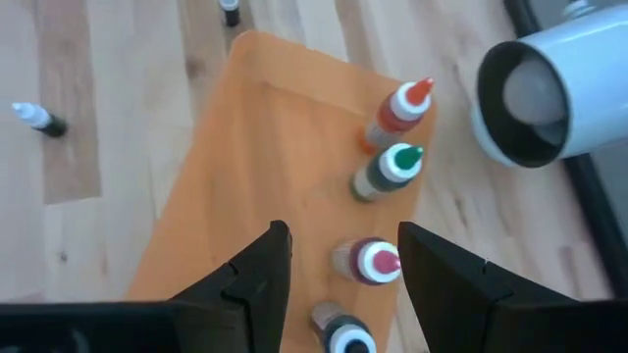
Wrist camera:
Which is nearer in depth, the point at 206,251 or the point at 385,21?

point at 206,251

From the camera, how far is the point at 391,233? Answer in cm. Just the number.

32.1

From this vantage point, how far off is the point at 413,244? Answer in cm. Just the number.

9.2

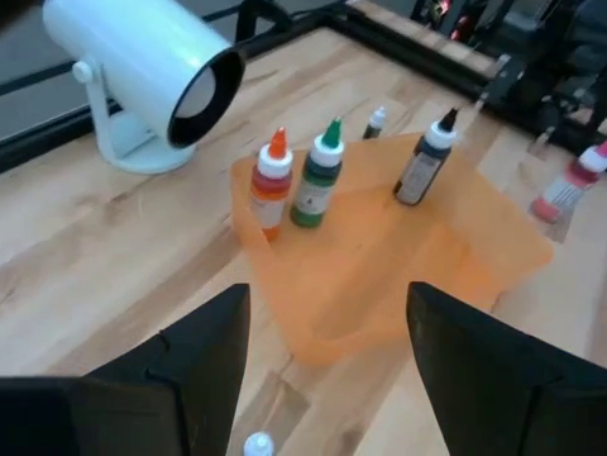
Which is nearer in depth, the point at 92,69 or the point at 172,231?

point at 92,69

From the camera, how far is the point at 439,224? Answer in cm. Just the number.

46.9

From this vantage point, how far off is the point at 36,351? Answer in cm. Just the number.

29.2

